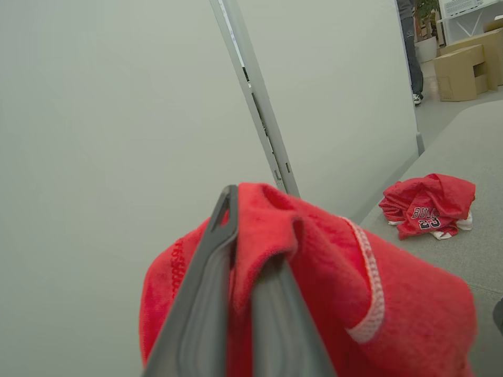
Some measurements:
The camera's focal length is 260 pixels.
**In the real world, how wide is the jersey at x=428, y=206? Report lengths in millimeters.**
~118 mm

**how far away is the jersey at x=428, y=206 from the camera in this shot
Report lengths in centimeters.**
~52.0 cm

